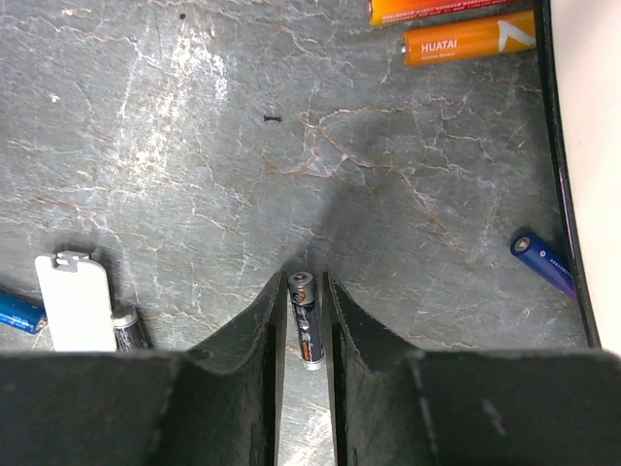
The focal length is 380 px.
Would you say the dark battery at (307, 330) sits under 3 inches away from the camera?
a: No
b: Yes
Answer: a
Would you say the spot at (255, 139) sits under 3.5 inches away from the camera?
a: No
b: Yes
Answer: a
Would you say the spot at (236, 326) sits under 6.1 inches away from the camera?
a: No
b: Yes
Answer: b
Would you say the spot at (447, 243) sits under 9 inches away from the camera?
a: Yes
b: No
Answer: a
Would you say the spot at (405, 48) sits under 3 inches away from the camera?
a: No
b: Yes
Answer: a
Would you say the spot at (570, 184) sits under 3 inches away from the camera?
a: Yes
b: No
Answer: b
